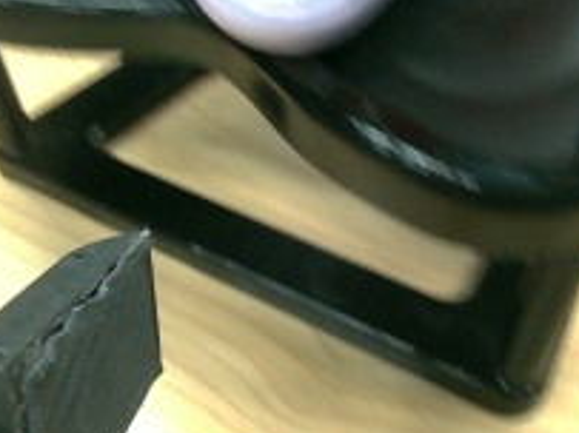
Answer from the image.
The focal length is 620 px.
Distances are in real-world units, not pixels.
> How far is the spot at (9, 428) away from the spot at (423, 289)?
approx. 19.6 cm
> Which is nearer to the camera, would you say: the spot at (560, 326) or the spot at (414, 380)?
the spot at (560, 326)
> Find the distance between the spot at (9, 428) and the camera.
approx. 6.6 cm
> I need the actual distance from the spot at (560, 326) to the spot at (280, 106), not the on-screen one.
approx. 10.7 cm
> depth of the spot at (27, 192)
approx. 29.4 cm
